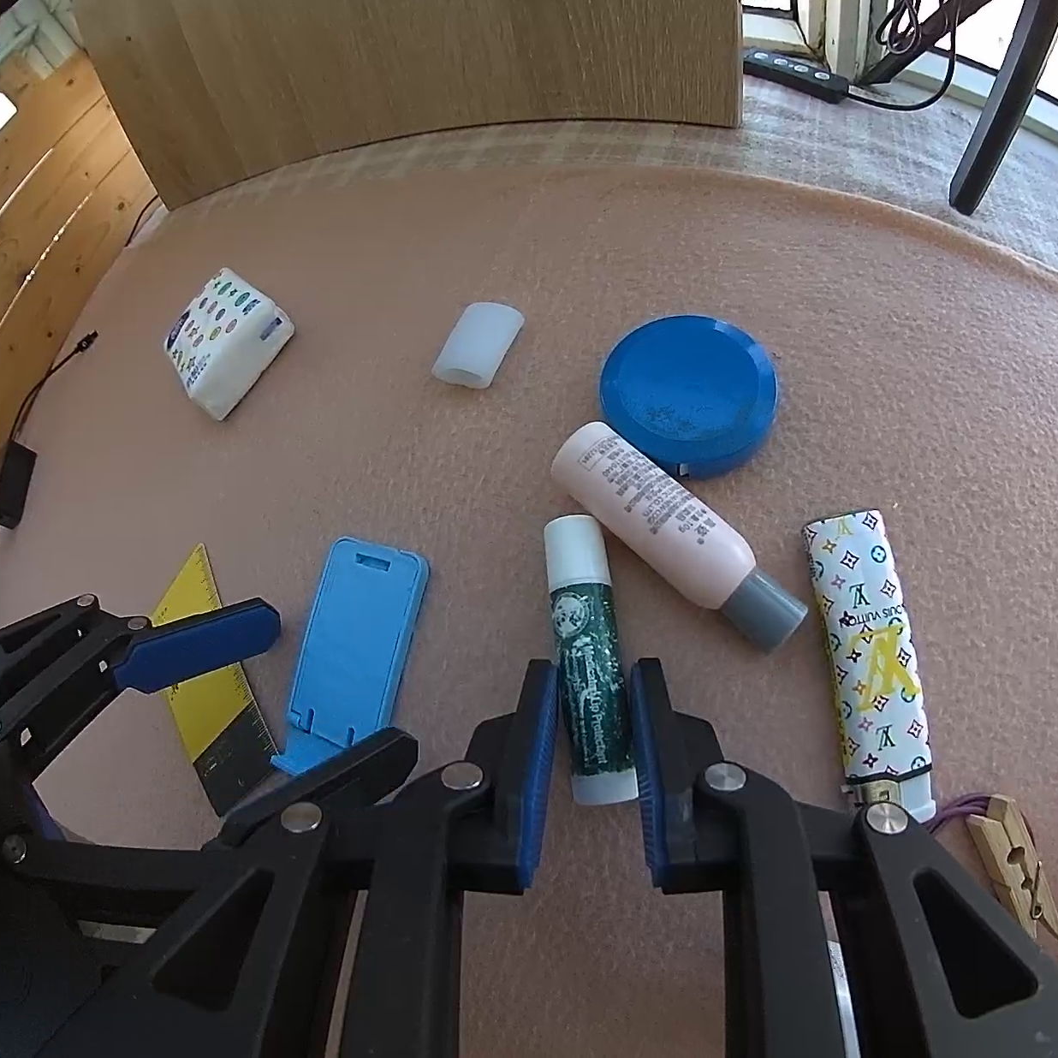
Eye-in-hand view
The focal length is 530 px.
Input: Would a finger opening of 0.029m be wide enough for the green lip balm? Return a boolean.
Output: true
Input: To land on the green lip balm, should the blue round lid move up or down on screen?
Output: down
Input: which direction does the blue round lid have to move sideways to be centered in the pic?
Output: left
